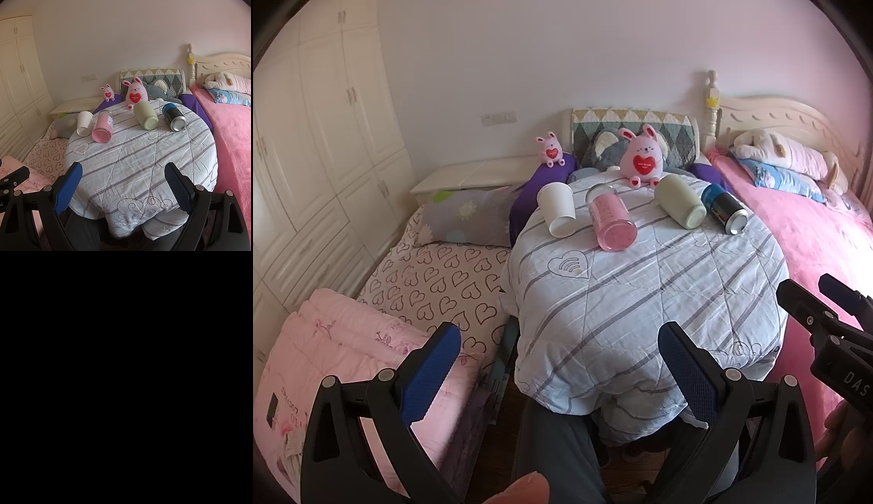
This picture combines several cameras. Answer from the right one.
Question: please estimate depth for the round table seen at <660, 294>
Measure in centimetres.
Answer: around 32.3 centimetres

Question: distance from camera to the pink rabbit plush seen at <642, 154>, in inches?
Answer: around 20.9 inches

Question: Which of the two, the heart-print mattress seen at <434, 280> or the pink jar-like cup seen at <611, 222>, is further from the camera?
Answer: the heart-print mattress

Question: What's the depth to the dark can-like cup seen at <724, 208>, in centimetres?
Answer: around 38.9 centimetres

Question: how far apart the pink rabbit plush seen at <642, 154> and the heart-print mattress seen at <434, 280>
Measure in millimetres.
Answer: around 992 millimetres

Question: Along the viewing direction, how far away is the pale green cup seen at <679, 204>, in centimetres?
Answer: around 41.1 centimetres

